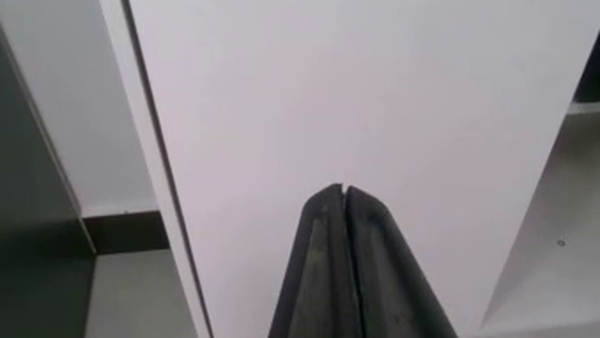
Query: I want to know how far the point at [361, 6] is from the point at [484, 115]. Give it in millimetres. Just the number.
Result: 98
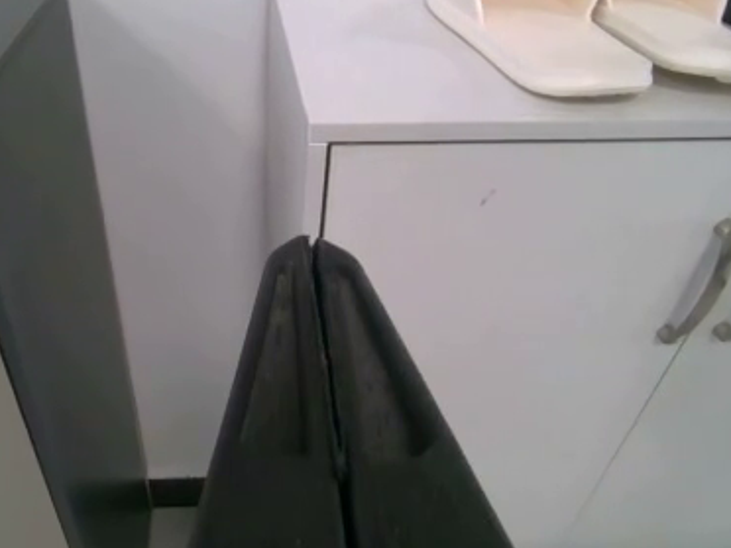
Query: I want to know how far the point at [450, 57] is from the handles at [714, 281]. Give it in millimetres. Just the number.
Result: 184
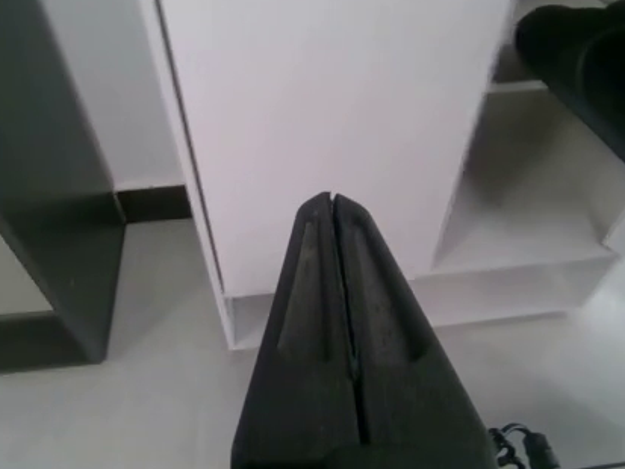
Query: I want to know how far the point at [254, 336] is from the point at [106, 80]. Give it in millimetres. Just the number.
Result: 357
